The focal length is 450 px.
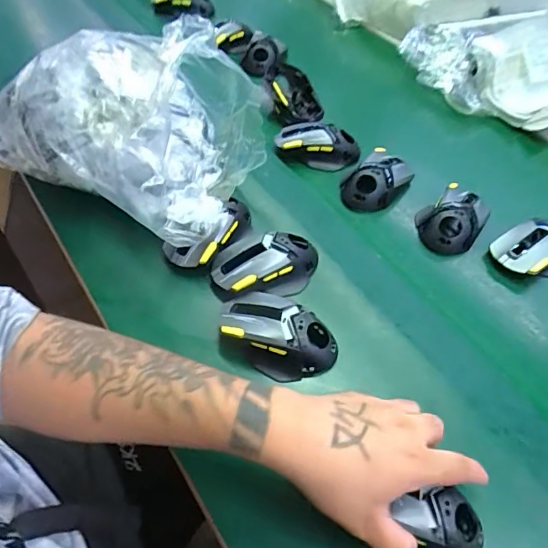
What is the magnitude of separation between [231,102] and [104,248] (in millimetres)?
224

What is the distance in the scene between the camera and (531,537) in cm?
36.2

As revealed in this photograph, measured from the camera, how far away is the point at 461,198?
0.544 m

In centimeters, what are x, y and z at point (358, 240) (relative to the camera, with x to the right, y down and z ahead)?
(10.1, -3.9, 53.9)

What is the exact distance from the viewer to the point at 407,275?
20.19 inches

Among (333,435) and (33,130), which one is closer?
(333,435)

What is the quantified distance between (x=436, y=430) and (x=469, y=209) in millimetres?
284

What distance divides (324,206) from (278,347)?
230mm

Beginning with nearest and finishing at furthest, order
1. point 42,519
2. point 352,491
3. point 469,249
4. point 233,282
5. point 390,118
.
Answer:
point 352,491, point 42,519, point 233,282, point 469,249, point 390,118

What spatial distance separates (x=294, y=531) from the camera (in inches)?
14.23

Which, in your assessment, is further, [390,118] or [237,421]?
[390,118]

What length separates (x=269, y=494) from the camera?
385 millimetres

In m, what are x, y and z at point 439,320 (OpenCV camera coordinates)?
(0.176, 0.050, 0.479)

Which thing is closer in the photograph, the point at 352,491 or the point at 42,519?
the point at 352,491

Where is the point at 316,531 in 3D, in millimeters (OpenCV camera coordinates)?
(34, 206, 362)

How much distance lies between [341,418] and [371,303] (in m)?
0.188

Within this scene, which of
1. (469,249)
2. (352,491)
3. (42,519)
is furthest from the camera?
(469,249)

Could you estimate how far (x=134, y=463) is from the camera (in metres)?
0.502

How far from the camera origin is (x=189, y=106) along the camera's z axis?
529 mm

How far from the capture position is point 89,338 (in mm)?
342

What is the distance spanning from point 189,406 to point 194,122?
0.349 meters

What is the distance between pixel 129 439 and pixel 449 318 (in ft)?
1.112

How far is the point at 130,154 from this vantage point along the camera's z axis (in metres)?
0.475
